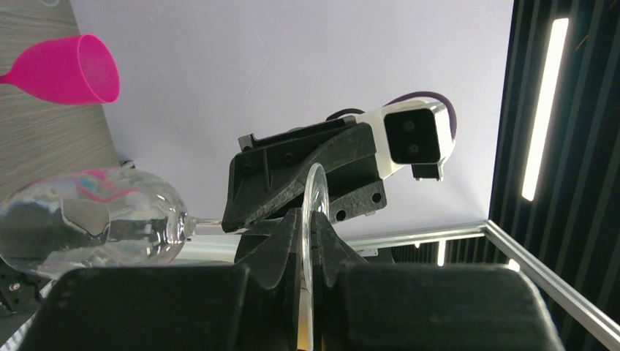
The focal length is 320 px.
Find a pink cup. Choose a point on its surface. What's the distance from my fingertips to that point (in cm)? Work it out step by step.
Where the fingertips would meet: at (303, 215), depth ≈ 14.9 cm
Pink cup: at (63, 71), depth ≈ 36.0 cm
Ahead = object depth - fingertip depth = 36.0 - 14.9 = 21.1 cm
Right of the fingertips ≈ -28.1 cm
Down from the fingertips ≈ -13.9 cm
Straight-line distance = √(ahead² + right² + down²) = √(21.1² + (-28.1)² + (-13.9)²) = 37.8 cm
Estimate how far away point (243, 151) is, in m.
0.233
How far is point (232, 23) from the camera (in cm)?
66.9
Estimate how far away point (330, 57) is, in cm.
70.6
